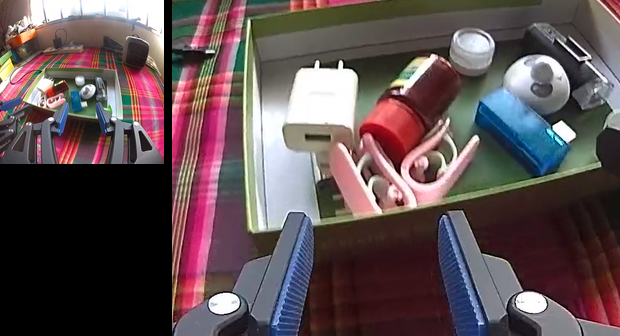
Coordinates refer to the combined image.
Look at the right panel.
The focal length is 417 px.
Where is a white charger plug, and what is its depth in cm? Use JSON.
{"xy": [321, 108], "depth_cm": 19.1}
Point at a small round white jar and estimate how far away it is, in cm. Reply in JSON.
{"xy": [470, 51], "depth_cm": 24.3}
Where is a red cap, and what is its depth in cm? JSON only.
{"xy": [393, 128], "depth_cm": 18.9}
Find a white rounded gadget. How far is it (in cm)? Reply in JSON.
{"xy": [536, 81], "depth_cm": 22.3}
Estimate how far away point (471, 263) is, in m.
0.092
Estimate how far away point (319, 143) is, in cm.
19.3
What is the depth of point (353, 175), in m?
0.174
